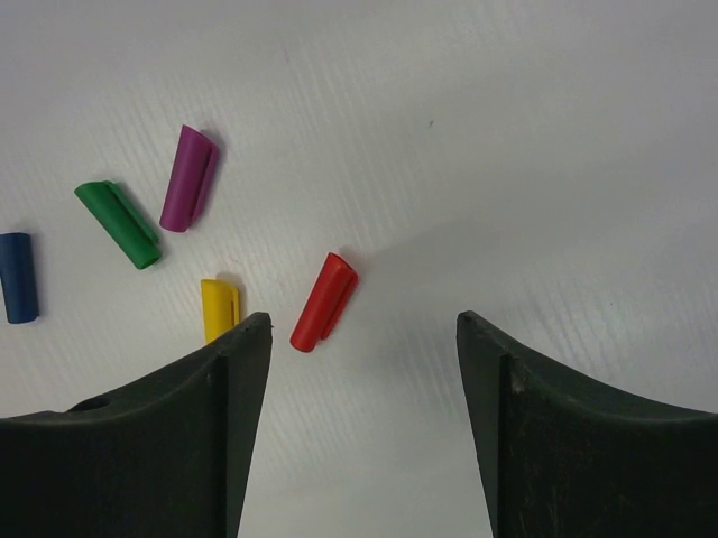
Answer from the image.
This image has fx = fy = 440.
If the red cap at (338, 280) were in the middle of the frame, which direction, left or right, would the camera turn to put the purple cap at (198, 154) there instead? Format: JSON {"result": "left"}
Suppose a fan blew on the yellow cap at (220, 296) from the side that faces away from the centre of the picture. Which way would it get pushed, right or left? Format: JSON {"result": "right"}
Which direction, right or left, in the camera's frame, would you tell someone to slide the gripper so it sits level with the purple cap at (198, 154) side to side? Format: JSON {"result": "left"}
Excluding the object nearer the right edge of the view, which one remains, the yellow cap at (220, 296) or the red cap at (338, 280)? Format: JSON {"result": "the yellow cap"}
